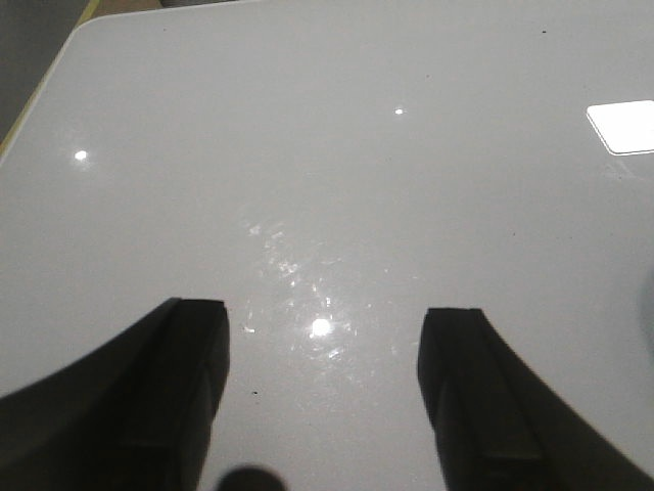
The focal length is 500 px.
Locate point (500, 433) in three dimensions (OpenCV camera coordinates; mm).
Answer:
(26, 32, 76)

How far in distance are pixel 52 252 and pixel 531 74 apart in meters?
0.518

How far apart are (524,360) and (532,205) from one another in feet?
0.482

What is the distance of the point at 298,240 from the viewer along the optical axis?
43.0cm

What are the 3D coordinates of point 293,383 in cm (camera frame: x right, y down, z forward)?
(-2.3, 11.0, 34.6)

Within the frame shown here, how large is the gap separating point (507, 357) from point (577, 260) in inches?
13.20

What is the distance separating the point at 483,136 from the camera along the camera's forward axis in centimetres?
49.6

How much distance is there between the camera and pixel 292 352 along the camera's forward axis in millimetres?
361

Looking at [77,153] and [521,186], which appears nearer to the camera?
[521,186]

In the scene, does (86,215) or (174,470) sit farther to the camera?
(86,215)

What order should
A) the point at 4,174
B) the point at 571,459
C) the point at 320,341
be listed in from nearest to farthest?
the point at 571,459
the point at 320,341
the point at 4,174

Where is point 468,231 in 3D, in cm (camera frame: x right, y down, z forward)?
(11.7, 0.7, 41.8)

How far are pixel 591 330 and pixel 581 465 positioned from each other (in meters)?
0.321

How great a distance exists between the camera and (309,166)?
49.2 centimetres

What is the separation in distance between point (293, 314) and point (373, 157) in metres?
0.187

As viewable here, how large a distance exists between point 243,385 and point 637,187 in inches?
14.27

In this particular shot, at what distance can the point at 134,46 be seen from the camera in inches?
27.00

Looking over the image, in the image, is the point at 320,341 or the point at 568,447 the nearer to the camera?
the point at 568,447

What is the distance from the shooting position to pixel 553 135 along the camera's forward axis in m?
0.486

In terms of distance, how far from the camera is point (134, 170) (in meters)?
0.512

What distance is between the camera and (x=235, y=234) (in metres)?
0.441

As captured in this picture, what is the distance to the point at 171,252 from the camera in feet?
1.427

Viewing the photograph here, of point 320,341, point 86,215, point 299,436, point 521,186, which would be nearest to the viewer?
point 299,436
